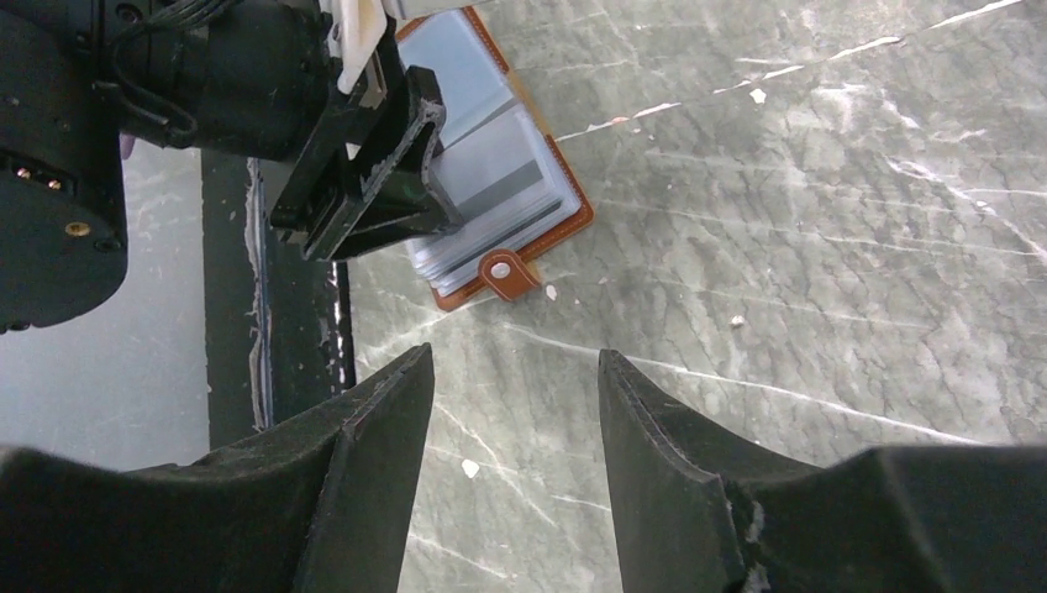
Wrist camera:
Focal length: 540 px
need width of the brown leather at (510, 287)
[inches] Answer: 0.9 inches
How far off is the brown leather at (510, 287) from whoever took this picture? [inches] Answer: 10.8 inches
